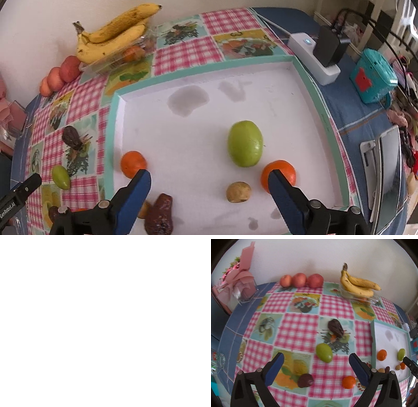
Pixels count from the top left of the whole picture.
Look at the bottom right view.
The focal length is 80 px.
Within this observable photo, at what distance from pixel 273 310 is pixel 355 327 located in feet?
1.00

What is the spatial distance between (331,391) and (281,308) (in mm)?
319

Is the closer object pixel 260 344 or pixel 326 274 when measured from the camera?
pixel 260 344

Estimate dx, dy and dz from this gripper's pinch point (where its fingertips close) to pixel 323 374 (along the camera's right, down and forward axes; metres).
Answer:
(0.020, 0.077, 0.049)

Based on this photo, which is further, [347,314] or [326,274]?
[326,274]

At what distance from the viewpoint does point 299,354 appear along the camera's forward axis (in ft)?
0.66

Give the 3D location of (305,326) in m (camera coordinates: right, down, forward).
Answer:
(-0.030, -0.011, 0.242)

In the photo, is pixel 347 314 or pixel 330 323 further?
pixel 347 314

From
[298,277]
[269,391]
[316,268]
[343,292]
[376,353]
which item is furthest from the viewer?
[316,268]

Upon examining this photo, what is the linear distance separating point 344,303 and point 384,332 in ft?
0.66

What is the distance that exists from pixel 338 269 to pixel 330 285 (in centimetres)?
10.5

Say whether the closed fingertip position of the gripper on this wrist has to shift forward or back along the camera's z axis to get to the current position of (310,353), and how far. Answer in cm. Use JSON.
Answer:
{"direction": "forward", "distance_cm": 7.5}

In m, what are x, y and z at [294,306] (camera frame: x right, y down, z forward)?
(-0.077, -0.086, 0.276)

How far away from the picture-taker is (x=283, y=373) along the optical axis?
0.575ft

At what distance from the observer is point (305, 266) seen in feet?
1.03

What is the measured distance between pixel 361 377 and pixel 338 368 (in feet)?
0.42

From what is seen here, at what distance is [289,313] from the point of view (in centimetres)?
26.3

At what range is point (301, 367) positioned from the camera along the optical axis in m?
0.19

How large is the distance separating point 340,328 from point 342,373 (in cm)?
12.4

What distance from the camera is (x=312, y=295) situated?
31.1cm

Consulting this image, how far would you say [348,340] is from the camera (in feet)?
0.73

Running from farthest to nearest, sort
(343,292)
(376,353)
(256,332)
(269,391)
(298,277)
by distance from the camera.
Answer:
1. (298,277)
2. (343,292)
3. (256,332)
4. (376,353)
5. (269,391)

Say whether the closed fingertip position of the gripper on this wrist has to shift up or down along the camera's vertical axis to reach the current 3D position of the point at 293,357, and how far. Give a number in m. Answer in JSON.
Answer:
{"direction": "down", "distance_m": 0.039}

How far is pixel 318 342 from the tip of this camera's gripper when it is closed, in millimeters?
90

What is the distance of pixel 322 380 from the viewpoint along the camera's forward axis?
0.17 metres

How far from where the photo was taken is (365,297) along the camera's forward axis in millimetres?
250

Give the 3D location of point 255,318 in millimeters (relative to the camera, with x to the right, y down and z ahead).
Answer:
(-254, -49, 260)
